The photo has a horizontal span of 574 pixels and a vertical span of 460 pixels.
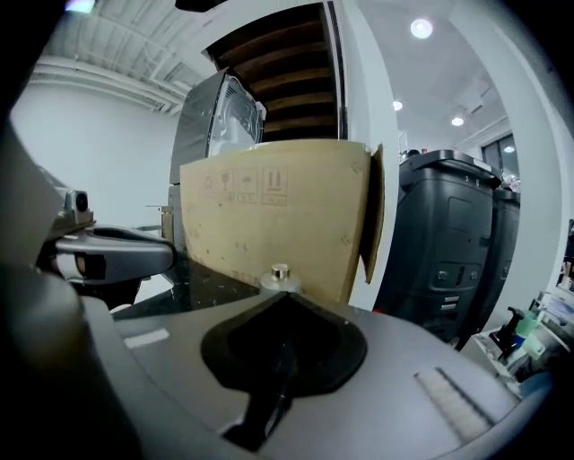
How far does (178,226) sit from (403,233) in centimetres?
130.8

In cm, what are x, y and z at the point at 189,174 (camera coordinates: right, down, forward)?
(-28.4, -14.7, 31.7)

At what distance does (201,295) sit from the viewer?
0.238m

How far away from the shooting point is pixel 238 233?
29.4 cm

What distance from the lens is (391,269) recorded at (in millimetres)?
542

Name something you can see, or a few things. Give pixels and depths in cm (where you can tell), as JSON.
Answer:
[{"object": "silver-capped pale bottle", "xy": [280, 275]}, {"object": "dark glossy counter", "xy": [211, 286], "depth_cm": 27.3}, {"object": "cardboard box", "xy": [278, 225], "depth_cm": 25.9}]

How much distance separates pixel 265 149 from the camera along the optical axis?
230 millimetres

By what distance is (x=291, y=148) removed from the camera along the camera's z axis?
0.710ft

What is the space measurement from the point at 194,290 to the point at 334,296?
306 millimetres

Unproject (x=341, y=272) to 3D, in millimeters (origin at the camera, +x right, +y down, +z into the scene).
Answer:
(98, 88, 242)

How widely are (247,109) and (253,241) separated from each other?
1.079 m

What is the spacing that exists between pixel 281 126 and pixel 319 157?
177.0 centimetres

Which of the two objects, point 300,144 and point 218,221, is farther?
point 218,221

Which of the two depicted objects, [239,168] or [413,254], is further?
[413,254]

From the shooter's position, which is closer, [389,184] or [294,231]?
[294,231]

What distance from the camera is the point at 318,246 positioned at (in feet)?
0.803

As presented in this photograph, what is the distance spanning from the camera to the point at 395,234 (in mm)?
543

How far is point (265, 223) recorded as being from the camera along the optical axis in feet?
0.872
